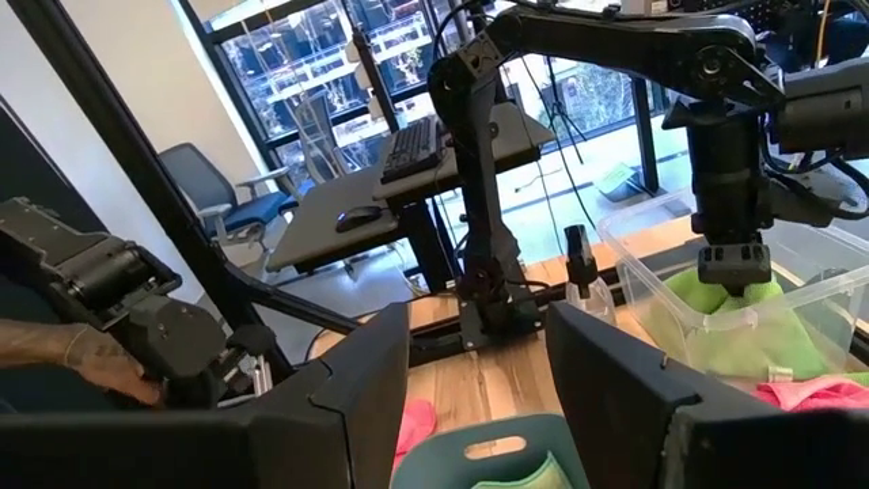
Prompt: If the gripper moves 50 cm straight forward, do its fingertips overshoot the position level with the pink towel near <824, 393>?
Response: Yes.

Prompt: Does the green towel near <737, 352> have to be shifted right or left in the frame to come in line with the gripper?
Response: left

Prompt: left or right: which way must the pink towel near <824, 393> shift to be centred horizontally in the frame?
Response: left

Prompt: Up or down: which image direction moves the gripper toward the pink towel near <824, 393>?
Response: down

